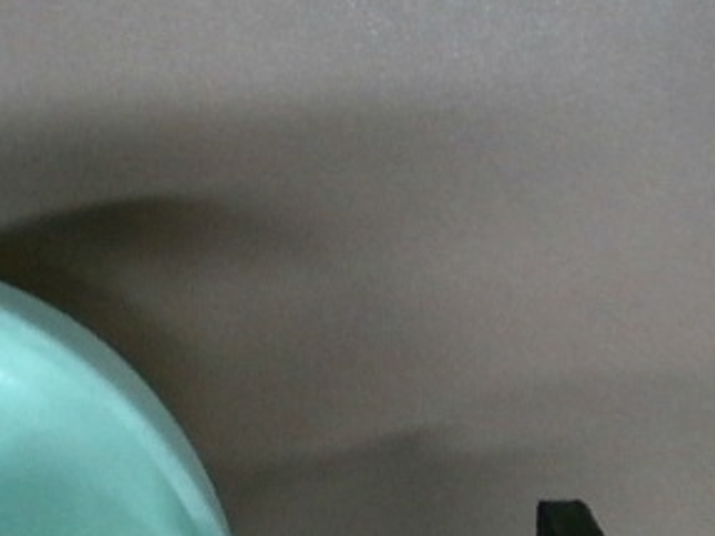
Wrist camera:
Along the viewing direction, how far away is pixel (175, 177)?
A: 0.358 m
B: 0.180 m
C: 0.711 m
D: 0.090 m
B
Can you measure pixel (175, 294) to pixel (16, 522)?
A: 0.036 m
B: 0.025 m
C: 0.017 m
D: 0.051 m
D
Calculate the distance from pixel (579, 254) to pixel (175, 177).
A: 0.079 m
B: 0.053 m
A
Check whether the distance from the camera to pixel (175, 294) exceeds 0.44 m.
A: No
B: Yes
A
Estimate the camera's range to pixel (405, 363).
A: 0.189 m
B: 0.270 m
A
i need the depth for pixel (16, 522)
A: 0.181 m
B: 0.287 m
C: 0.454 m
A
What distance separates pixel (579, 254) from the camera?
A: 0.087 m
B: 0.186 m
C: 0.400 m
B
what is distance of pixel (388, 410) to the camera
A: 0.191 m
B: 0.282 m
A
